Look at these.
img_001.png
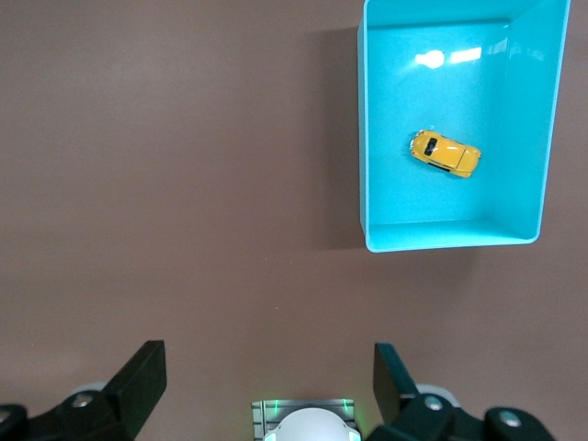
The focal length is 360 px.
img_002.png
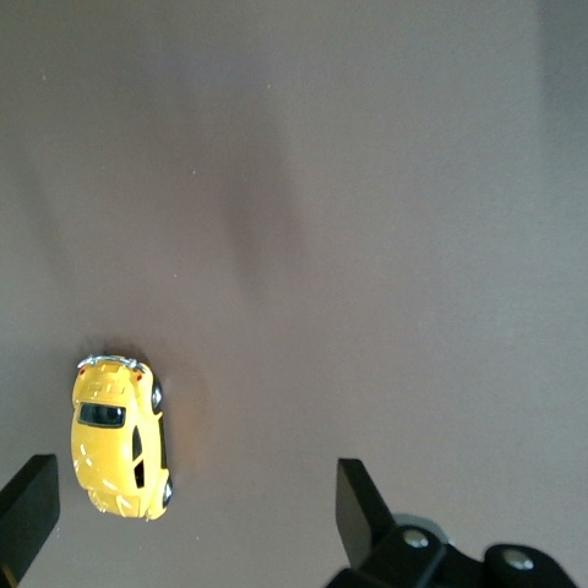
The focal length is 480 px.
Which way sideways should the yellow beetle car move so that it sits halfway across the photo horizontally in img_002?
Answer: right
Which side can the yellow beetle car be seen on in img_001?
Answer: right
